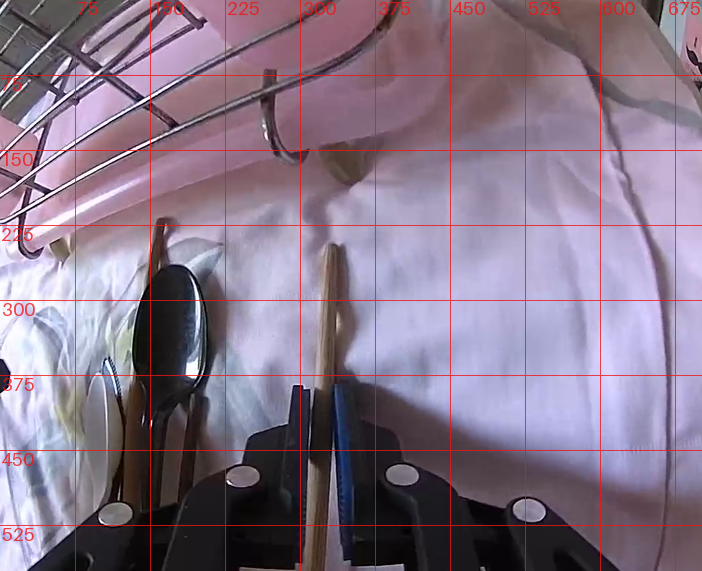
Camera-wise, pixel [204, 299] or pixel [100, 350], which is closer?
Closer: pixel [204, 299]

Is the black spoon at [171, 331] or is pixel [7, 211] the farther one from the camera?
Pixel [7, 211] lies farther out.

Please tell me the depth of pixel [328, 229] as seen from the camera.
Close to 0.142 m.

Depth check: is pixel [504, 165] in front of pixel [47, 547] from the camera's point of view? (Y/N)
Y.

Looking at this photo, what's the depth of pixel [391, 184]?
It's 0.138 m away.

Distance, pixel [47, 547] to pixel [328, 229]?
Best guess: 0.241 m.

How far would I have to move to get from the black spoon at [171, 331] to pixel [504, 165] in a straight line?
Around 0.130 m, point to point.

